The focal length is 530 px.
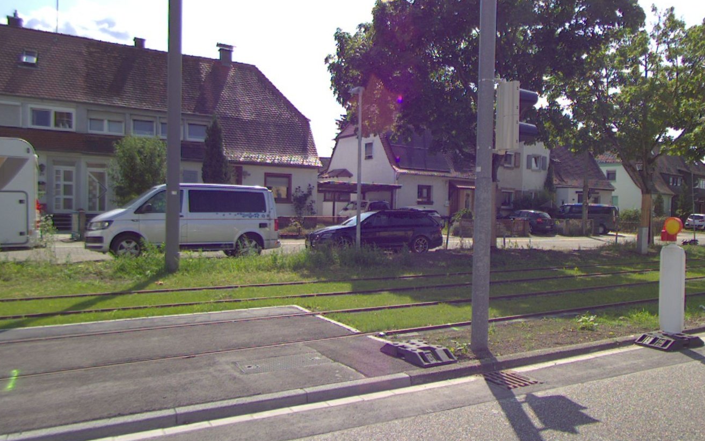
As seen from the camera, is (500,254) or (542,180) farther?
(542,180)

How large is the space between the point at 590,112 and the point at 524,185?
18446mm

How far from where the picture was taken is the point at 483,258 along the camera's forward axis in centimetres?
585

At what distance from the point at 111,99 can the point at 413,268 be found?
20.5 metres

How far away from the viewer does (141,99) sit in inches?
1101

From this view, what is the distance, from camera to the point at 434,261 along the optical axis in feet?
48.6

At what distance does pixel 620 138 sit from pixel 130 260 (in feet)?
69.6

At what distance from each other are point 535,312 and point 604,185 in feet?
133

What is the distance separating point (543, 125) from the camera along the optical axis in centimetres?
2071

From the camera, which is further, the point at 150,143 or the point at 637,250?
the point at 150,143

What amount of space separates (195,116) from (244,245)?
15217mm

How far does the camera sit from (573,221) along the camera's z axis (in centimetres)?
3287

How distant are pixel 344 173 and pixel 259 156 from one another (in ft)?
32.2

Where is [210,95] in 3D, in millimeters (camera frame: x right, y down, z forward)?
(-7763, -6615, 29891)

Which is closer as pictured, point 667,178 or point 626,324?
point 626,324

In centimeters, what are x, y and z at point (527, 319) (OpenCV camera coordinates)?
(256, 139, 753)

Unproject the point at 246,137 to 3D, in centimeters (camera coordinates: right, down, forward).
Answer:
(-570, -432, 2917)

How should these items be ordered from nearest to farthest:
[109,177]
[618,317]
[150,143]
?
1. [618,317]
2. [150,143]
3. [109,177]

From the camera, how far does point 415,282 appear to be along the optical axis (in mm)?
11250

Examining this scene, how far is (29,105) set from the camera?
24.8 metres

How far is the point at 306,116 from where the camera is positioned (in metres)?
31.8

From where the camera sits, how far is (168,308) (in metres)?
7.98

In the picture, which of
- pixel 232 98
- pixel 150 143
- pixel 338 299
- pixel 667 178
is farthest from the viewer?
pixel 667 178
